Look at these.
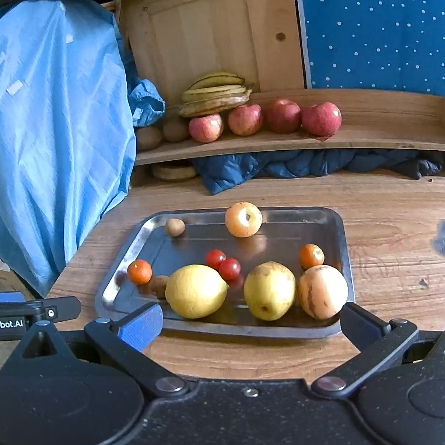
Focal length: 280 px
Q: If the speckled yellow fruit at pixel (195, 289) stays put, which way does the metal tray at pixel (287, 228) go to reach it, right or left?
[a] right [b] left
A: [b]
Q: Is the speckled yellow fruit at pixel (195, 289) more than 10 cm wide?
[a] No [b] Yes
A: [a]
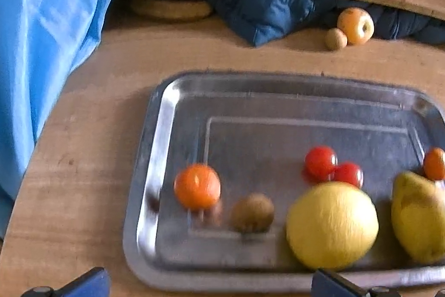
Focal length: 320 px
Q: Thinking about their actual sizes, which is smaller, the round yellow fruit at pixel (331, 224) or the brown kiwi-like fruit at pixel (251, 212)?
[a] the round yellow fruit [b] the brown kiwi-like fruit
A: [b]
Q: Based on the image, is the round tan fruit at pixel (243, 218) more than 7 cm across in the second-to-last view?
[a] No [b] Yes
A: [a]
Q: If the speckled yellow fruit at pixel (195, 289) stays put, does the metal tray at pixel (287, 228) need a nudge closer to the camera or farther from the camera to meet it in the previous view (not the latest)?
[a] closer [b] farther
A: [a]
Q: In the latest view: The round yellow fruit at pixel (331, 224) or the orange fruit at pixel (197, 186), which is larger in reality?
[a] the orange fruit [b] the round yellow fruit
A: [b]
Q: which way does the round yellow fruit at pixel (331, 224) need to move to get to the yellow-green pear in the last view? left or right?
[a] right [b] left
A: [a]
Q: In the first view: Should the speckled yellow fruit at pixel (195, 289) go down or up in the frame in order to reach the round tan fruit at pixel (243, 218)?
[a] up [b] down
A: [a]
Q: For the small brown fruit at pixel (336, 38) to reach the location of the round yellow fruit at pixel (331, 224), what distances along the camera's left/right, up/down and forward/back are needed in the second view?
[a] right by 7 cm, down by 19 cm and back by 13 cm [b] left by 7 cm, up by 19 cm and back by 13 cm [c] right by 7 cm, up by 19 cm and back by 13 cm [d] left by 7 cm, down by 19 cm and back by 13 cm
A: [d]
